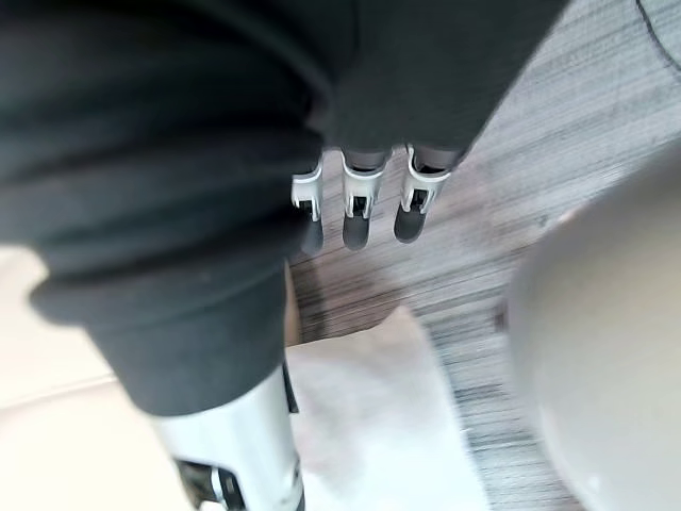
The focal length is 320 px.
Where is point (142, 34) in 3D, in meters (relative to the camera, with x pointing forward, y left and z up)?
(0.036, 0.021, 0.026)

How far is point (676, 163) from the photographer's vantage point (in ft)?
0.32

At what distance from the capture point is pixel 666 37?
1.527ft

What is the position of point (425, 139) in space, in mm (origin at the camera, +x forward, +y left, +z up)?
(91, -26, 36)

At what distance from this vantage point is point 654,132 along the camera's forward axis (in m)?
0.46

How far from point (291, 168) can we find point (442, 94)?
0.04 m

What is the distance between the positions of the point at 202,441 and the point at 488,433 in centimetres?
56.4

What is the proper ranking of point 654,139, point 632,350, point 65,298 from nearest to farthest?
point 65,298
point 632,350
point 654,139

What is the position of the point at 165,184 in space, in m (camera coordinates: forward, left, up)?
(0.046, 0.024, 0.012)

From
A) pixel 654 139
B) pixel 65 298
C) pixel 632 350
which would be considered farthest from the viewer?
pixel 654 139

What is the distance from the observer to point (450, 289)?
551 mm

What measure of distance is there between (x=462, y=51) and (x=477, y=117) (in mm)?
27

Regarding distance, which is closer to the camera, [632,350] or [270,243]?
[270,243]

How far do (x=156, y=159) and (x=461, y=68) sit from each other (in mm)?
60

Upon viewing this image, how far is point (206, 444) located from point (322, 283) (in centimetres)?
58.5

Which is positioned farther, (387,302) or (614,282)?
(387,302)

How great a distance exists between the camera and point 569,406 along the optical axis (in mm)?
114

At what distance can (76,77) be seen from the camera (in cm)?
3.8

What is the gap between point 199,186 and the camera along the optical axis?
0.05 m

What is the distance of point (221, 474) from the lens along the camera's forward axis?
0.222ft

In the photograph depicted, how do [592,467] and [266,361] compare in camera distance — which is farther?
[592,467]

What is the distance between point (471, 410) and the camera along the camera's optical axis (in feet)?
1.70

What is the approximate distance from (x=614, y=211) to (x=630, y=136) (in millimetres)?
538
